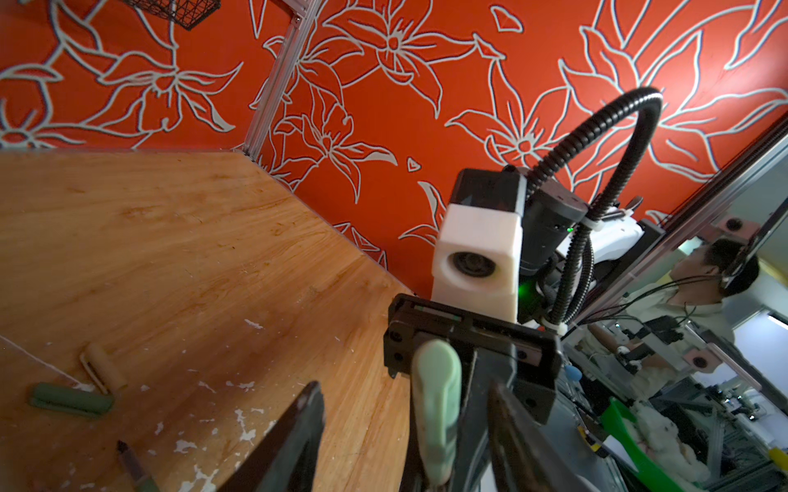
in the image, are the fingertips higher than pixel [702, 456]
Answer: yes
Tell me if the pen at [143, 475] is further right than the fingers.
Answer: no
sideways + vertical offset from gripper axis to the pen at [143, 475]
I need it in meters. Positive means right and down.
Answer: -0.227, 0.200
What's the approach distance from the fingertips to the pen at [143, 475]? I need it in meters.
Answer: 0.068
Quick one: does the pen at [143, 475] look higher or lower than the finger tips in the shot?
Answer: lower
